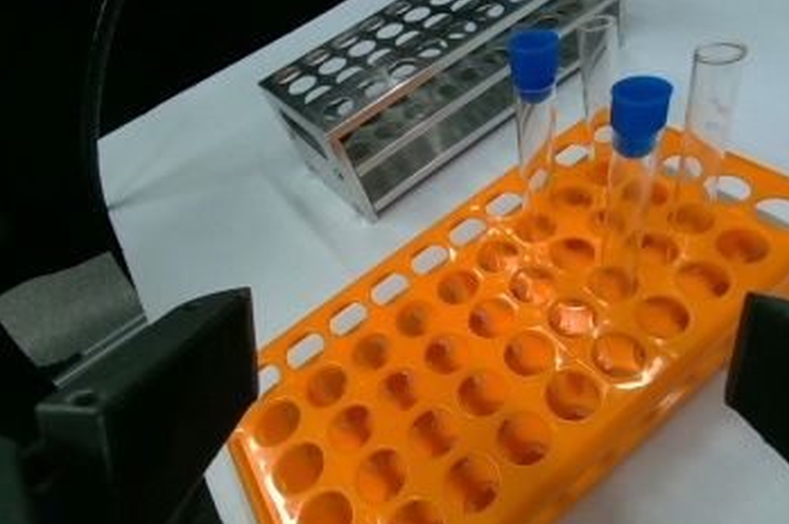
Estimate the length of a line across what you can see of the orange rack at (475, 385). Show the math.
Physical size ≈ 12.6 cm
Opposite edges: (441, 220), (618, 460)
Size in the image = √((618 - 441)² + (460 - 220)²) = 298 px
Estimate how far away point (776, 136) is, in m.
0.281
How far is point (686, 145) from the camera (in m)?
0.183
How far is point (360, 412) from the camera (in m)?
0.189
